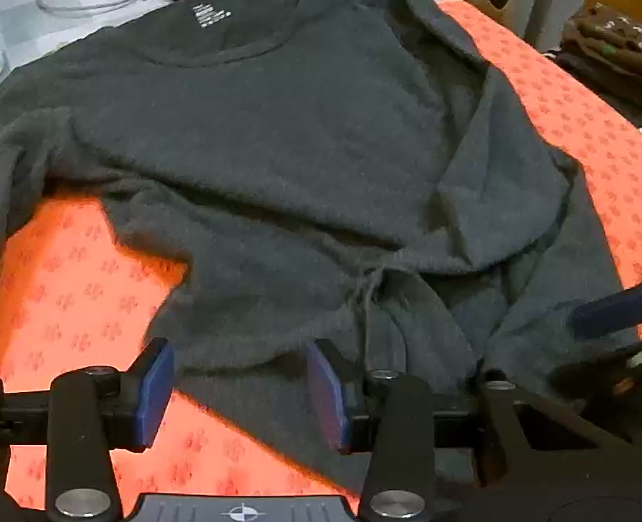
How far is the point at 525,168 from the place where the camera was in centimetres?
38.4

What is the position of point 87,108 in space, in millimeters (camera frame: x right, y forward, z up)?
(-173, 361, 113)

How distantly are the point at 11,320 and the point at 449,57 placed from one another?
394 millimetres

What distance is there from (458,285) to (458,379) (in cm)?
6.3

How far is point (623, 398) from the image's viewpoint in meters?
0.196

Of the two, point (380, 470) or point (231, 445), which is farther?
point (231, 445)

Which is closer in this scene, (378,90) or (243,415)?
(243,415)

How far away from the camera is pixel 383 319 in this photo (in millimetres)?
269

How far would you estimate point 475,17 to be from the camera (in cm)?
56.2

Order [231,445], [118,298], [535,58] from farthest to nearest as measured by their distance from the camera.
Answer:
[535,58]
[118,298]
[231,445]

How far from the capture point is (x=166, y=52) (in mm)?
411

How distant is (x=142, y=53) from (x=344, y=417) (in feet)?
1.303

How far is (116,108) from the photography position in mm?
370

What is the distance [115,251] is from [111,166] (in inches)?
2.26

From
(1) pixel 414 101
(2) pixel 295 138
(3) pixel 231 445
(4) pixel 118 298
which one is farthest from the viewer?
(1) pixel 414 101

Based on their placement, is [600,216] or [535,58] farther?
[535,58]

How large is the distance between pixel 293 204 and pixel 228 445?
5.80 inches

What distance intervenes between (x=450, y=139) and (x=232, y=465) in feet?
0.931

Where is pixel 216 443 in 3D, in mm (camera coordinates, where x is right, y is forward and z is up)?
(-48, 245, -89)

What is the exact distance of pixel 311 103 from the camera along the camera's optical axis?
0.406m

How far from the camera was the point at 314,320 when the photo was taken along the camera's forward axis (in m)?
0.283

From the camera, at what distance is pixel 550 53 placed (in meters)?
0.835

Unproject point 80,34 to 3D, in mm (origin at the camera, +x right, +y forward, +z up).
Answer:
(-232, 454, 223)
